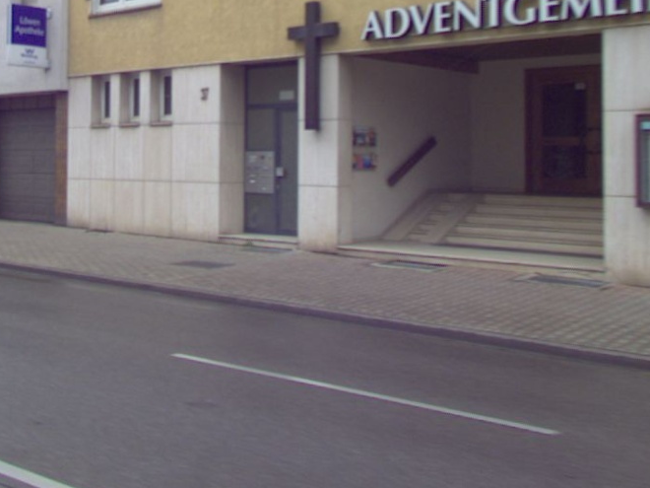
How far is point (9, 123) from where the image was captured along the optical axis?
21.1 m

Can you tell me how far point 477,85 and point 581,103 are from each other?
390 cm

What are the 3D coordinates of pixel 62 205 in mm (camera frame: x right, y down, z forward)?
(-5293, -699, 19485)

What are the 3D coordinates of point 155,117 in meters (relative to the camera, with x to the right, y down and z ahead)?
(-3.11, -2.23, 17.89)

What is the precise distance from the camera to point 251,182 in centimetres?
1728

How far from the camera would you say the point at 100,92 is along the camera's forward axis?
18912mm

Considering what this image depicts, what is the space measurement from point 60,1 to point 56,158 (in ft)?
10.3

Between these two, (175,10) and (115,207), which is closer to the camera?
(175,10)

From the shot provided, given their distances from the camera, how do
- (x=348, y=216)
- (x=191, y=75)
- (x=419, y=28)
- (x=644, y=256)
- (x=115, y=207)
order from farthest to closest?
(x=115, y=207) → (x=191, y=75) → (x=348, y=216) → (x=419, y=28) → (x=644, y=256)

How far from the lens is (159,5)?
17.6 m

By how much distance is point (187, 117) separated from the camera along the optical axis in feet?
56.6

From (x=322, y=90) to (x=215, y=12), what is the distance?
8.85 ft

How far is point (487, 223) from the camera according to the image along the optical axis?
1676 cm

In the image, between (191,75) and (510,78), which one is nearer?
(191,75)

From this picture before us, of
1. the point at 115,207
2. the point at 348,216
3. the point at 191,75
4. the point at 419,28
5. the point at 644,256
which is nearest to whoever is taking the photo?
the point at 644,256

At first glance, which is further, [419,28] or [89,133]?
[89,133]

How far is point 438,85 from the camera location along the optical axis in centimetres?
1805

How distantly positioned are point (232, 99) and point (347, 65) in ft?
8.26

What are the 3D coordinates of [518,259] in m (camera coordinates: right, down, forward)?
(2.85, 0.19, 16.19)

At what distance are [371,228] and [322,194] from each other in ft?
4.14

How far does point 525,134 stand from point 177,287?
8331 millimetres

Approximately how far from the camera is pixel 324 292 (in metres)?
12.4

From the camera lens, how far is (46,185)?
66.9 feet
